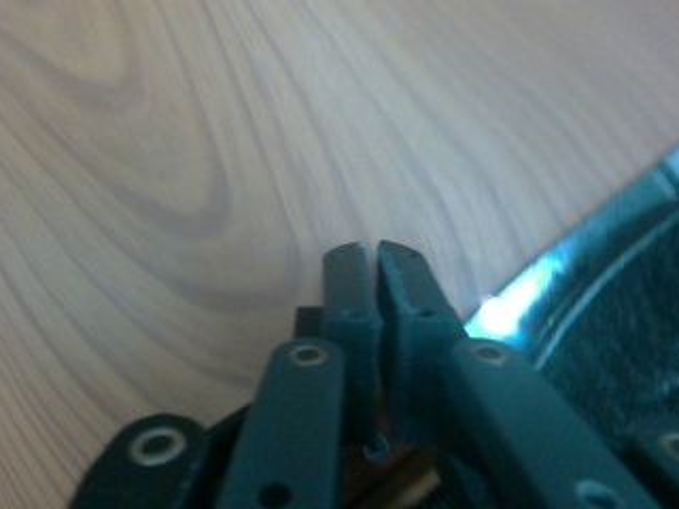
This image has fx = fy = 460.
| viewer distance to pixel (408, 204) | 118 mm |
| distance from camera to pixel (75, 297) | 123 mm |
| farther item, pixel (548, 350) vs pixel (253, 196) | pixel (253, 196) |
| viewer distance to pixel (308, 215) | 120 mm |
